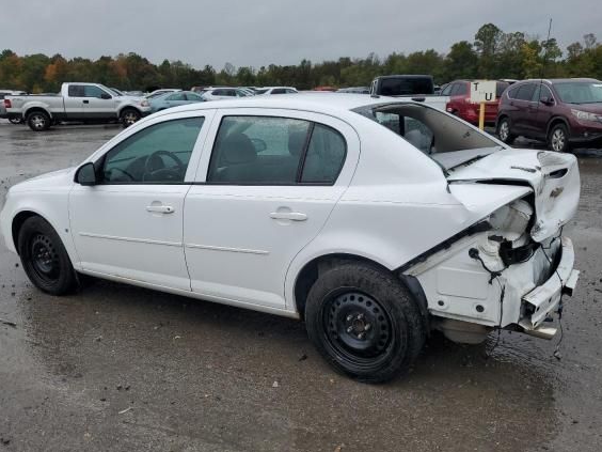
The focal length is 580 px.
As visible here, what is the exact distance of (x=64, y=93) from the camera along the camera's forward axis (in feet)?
82.5

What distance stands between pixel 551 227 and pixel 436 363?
113 cm

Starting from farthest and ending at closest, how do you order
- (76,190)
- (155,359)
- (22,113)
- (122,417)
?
(22,113)
(76,190)
(155,359)
(122,417)

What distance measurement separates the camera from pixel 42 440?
303 cm

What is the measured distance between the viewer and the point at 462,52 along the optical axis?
71.5m

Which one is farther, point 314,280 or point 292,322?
point 292,322

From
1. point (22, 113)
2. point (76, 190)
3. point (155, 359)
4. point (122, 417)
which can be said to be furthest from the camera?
point (22, 113)

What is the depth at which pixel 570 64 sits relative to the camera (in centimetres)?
5564

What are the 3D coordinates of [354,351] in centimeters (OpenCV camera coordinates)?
(32, 75, 349)

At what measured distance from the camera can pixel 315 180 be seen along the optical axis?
355cm

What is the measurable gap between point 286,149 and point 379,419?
5.72 feet

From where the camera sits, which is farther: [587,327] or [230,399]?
[587,327]

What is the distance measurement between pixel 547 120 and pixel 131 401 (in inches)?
499

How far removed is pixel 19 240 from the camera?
5.13m

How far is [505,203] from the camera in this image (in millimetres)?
2936

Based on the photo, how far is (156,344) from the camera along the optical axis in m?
4.14

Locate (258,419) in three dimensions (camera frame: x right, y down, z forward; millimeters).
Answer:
(-232, 1063, 3183)

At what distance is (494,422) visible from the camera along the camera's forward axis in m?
3.09

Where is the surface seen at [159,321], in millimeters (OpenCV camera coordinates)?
(-1103, 741, 4533)

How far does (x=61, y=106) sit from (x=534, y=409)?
25389 millimetres

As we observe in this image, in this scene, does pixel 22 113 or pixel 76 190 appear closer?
pixel 76 190

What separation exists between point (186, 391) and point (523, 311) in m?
2.00

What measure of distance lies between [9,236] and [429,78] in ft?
50.7
